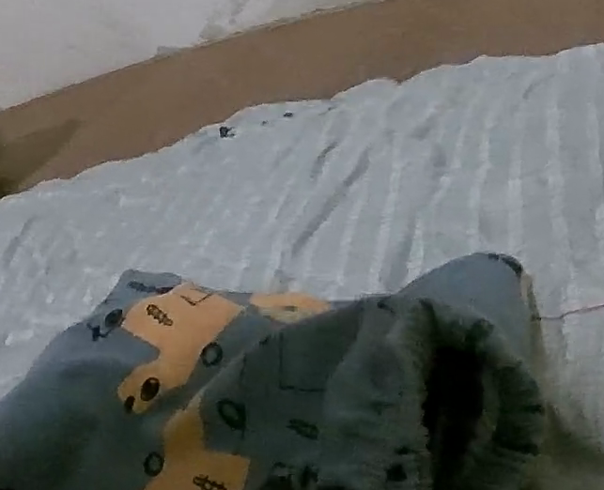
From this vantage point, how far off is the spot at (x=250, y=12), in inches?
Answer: Approx. 53.0 in.
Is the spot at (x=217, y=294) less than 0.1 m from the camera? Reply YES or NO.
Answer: NO.
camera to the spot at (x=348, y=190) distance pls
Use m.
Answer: Approx. 0.381 m.
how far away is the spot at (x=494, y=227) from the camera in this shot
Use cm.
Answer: Approx. 29.0 cm.
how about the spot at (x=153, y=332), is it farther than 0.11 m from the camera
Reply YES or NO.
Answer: YES.
